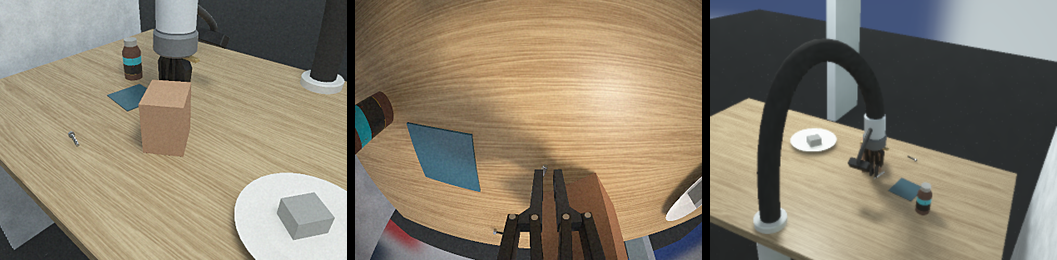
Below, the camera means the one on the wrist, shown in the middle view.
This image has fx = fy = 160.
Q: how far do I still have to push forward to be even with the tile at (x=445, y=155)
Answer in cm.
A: 1 centimeter
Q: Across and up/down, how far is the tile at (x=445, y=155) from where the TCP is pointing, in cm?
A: Left 11 centimeters, up 1 centimeter
